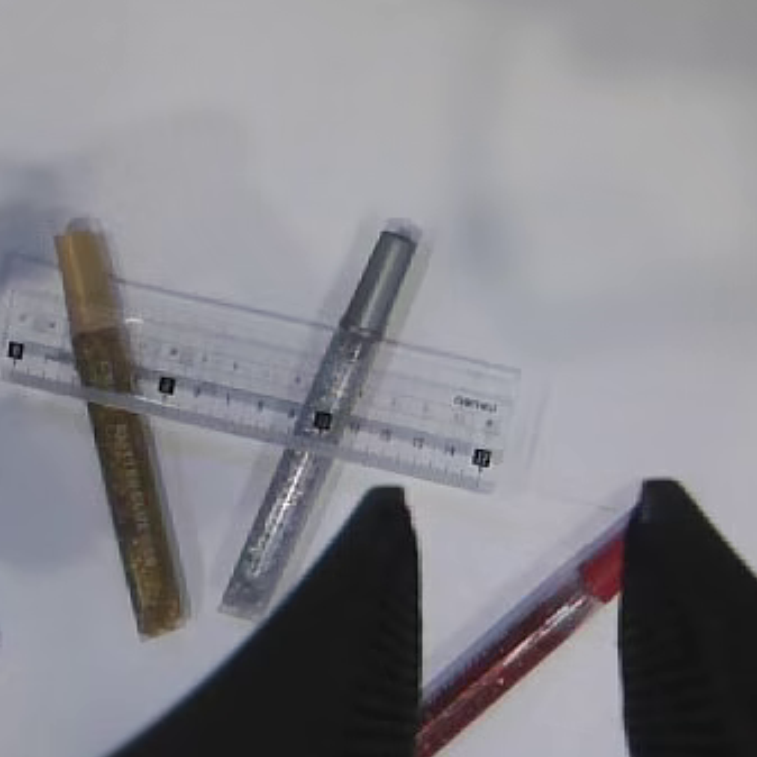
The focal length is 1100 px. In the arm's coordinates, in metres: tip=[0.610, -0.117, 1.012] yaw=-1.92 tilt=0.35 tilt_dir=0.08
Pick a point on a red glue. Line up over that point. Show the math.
Red glue: pixel (524, 650)
Spot straight below the gripper: (608, 287)
Gap right in the picture: about -0.024 m
Gap up in the picture: about -0.109 m
Picture right, in the arm's axes = (cos(yaw), sin(yaw)) = (cos(-1.92), sin(-1.92)) = (-0.342, -0.940)
Picture up, in the arm's axes = (-sin(yaw), cos(yaw)) = (0.940, -0.342)
Move = gap right * picture right + gap up * picture up = -0.024 * (-0.342, -0.940) + (-0.109) * (0.940, -0.342) = (-0.094, 0.060) m
Target = tip + move = (0.610, -0.117) + (-0.094, 0.060) = (0.516, -0.057) m
Distance to move = sqrt((-0.094)^2 + 0.060^2) = 0.112 m
Already lined up (within 0.02 m)? 0.112 >= 0.02, so no
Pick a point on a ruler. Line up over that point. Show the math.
Ruler: pixel (266, 382)
Spot straight below the gripper: (608, 287)
Gap right in the picture: about -0.106 m
Gap up in the picture: about -0.030 m
Picture right, in the arm's axes = (cos(yaw), sin(yaw)) = (cos(-1.92), sin(-1.92)) = (-0.342, -0.940)
Picture up, in the arm's axes = (-sin(yaw), cos(yaw)) = (0.940, -0.342)
Move = gap right * picture right + gap up * picture up = -0.106 * (-0.342, -0.940) + (-0.030) * (0.940, -0.342) = (0.008, 0.110) m
Target = tip + move = (0.610, -0.117) + (0.008, 0.110) = (0.618, -0.007) m
Distance to move = sqrt(0.008^2 + 0.110^2) = 0.110 m
Already lined up (within 0.02 m)? 0.110 >= 0.02, so no
